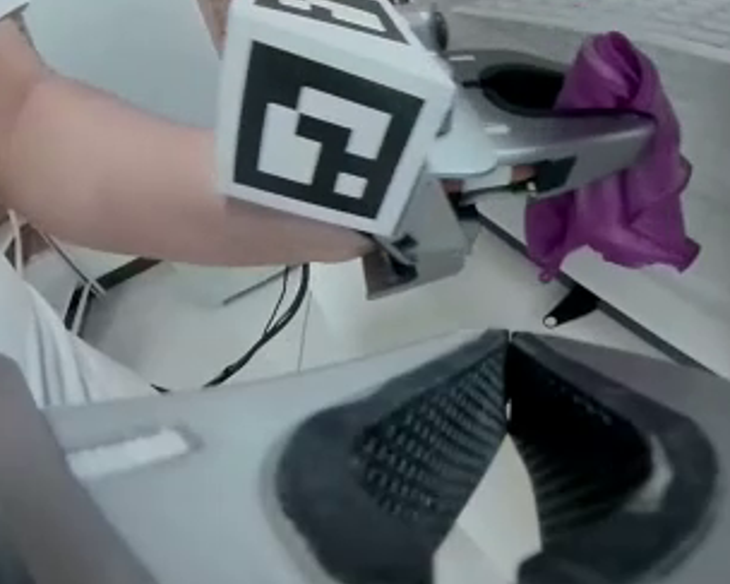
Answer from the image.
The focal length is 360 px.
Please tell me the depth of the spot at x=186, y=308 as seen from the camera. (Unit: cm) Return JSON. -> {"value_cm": 155.8}
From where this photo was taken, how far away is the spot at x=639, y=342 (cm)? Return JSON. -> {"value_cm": 25.3}
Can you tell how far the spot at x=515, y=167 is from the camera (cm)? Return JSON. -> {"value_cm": 13.2}
